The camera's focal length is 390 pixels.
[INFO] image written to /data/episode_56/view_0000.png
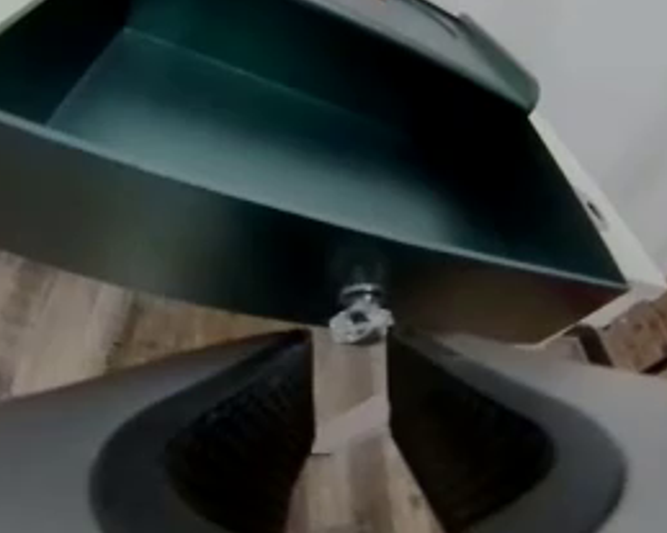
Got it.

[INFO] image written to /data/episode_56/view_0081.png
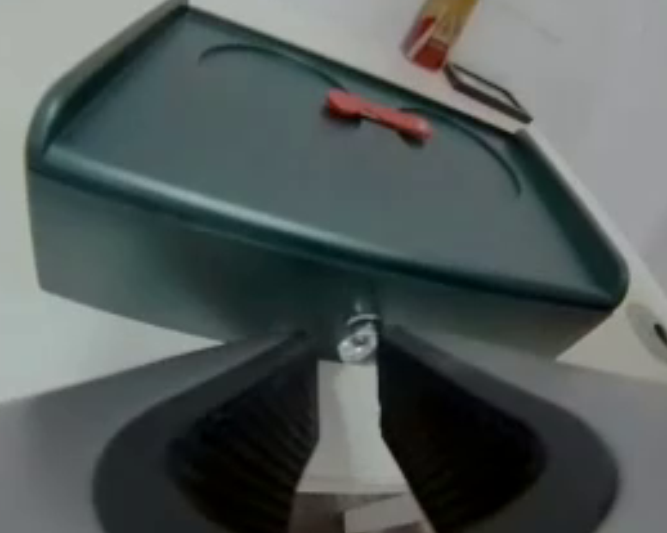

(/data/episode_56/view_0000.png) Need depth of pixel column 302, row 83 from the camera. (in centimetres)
About 19.9 cm
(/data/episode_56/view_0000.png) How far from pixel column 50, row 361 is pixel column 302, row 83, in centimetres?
About 80.1 cm
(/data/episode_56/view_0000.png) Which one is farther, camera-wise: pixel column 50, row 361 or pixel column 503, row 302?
Pixel column 50, row 361
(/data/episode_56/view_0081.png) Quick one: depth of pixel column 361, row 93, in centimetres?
About 20.2 cm
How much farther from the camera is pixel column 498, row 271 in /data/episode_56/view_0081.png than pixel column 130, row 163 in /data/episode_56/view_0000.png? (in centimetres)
5.2 cm
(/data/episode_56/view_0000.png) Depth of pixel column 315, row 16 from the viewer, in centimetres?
About 16.5 cm
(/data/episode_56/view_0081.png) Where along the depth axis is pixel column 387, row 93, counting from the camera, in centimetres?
About 21.4 cm
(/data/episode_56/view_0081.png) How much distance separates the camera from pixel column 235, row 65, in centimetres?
About 16.4 cm
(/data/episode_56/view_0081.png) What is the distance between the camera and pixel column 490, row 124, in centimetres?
About 23.8 cm
